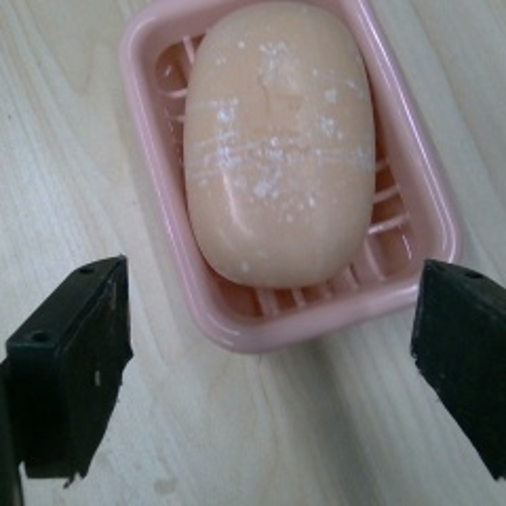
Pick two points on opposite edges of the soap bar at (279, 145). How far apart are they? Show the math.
Physical size ~ 5.6 cm
Endpoints: (184, 145), (374, 145)
Size in pixels = 374 - 184 = 190 px
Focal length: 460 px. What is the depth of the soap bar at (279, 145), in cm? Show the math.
Distance from the camera = focal length * physical size / size in pixels = 460 * 5.6 / 190 = 13.6 cm
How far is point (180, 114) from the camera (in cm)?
15.2
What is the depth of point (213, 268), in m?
0.140
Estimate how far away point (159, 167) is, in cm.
14.4
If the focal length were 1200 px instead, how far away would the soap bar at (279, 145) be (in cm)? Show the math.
Distance from the camera = focal length * physical size / size in pixels = 1200 * 5.6 / 190 = 35.4 cm
